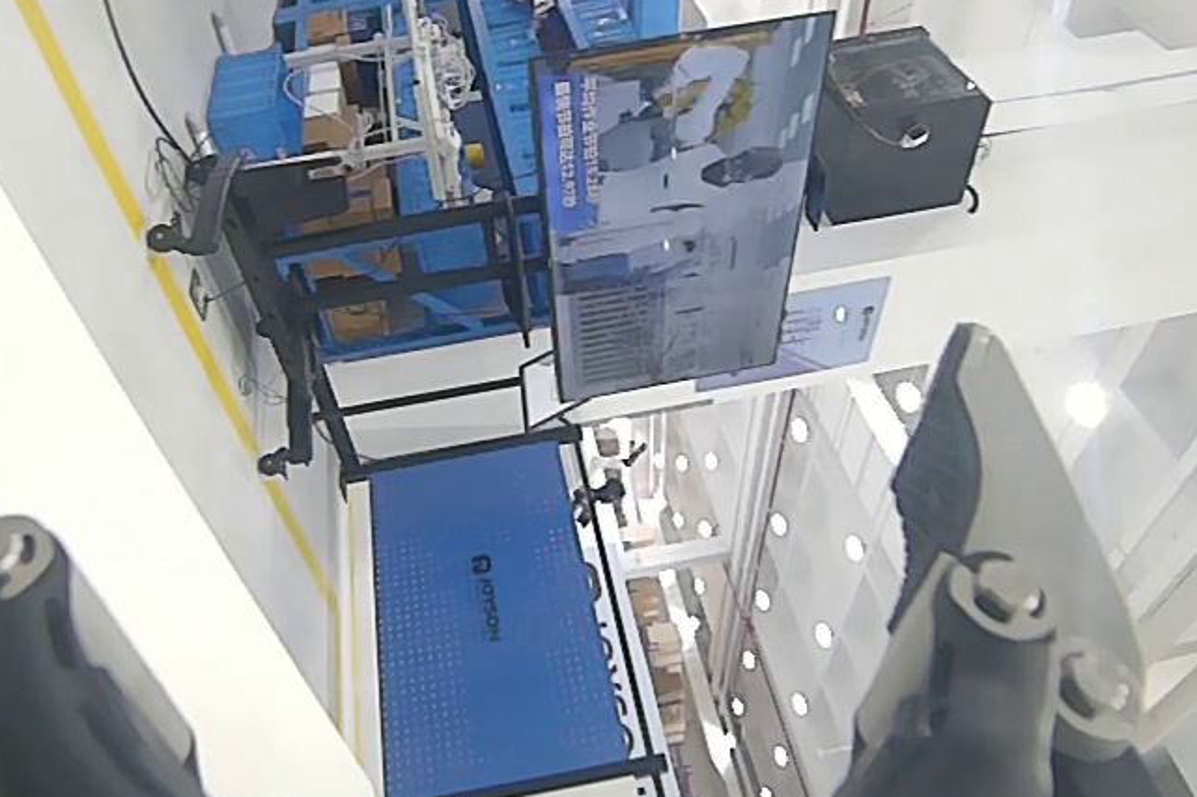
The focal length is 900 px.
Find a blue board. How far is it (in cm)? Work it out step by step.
Pixel: (486, 626)
Edge pixels: (443, 462), (509, 784)
Apparent size = √((509 − 443)² + (784 − 462)²) = 329 px
Actual size ≈ 144.4 cm
Distance from the camera = focal length × actual size ÷ apparent size = 900 × 144.4 ÷ 329 = 395.0 cm
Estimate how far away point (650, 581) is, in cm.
628.0
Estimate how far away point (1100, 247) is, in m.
3.92
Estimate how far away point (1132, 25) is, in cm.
429.7
